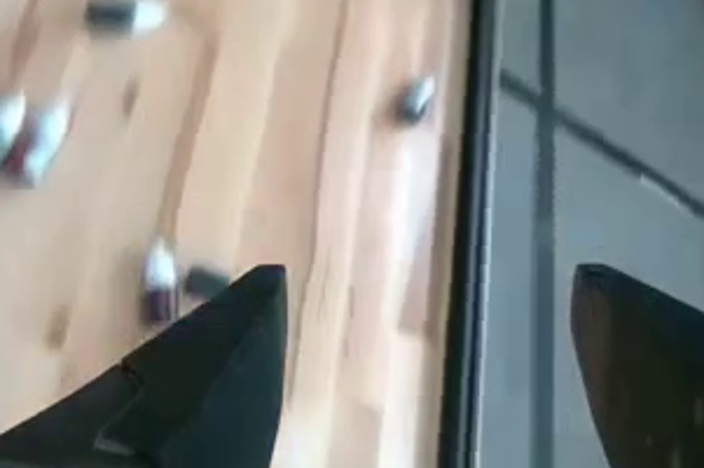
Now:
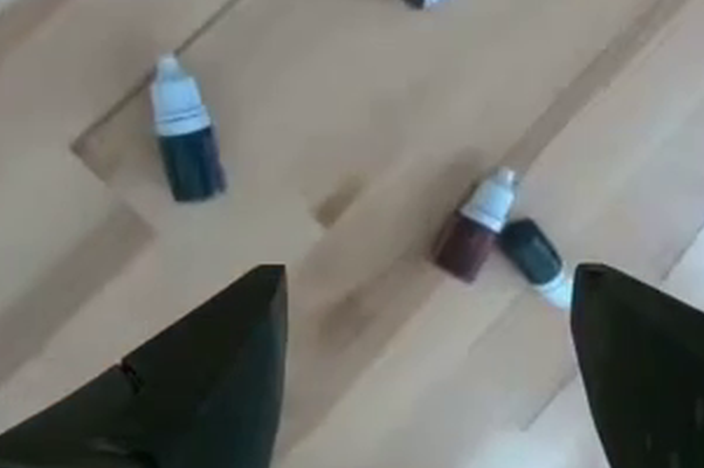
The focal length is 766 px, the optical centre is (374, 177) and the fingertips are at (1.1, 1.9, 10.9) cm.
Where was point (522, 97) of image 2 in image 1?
[141, 197]
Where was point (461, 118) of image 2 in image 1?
[108, 231]
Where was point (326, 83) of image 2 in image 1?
[1, 257]
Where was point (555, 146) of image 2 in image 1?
[183, 213]
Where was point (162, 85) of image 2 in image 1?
out of view
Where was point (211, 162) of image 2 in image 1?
out of view
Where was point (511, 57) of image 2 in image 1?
[116, 178]
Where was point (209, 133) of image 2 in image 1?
out of view
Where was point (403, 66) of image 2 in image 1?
[47, 222]
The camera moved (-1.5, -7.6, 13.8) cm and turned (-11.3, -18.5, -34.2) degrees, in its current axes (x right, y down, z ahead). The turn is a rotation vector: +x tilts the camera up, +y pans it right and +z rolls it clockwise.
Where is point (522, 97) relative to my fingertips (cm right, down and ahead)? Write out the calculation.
Match in image 1: (141, 197)
Lens distortion: small
Corrected for the turn = (141, 197) rotated by (11.3, 18.5, 34.2) degrees = (452, -8)
Parallax in y = -8 − 97 = -105 px
Pixels from centre = -8 − 177 = -185 px
Depth = (focal length × move down − pixels from centre × move ahead) / parallax = (766 × (-7.6) − (-185) × 13.8) / (-105) = (-5821.6 − (-2553)) / (-105) = -3268.6 / (-105) = 31.1 cm
Right of the camera = (x − centre x) × depth / focal length = (522 − 374) × 31.1 / 766 = 6.0 cm
Down from the camera = (y − centre y) × depth / focal length = (97 − 177) × 31.1 / 766 = -3.2 cm
Offset = (right, down, depth) − fingertips = (6.0, -3.2, 31.1) − (1.1, 1.9, 10.9) = (4.9, -5.1, 20.2) cm
If I closed now, would that point be between the fingertips? no
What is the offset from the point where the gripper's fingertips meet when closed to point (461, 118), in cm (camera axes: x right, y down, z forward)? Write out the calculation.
Match in image 1: (108, 231)
Lens distortion: small
Corrected for the turn = (108, 231) rotated by (11.3, 18.5, 34.2) degrees = (408, 5)
Parallax in y = 5 − 118 = -113 px
Pixels from centre = 5 − 177 = -172 px
Depth = (focal length × move down − pixels from centre × move ahead) / parallax = (766 × (-7.6) − (-172) × 13.8) / (-113) = (-5821.6 − (-2373.6)) / (-113) = -3448 / (-113) = 30.5 cm
Right of the camera = (x − centre x) × depth / focal length = (461 − 374) × 30.5 / 766 = 3.5 cm
Down from the camera = (y − centre y) × depth / focal length = (118 − 177) × 30.5 / 766 = -2.3 cm
Offset = (right, down, depth) − fingertips = (3.5, -2.3, 30.5) − (1.1, 1.9, 10.9) = (2.4, -4.2, 19.6) cm
If I closed now, would that point be between the fingertips? no
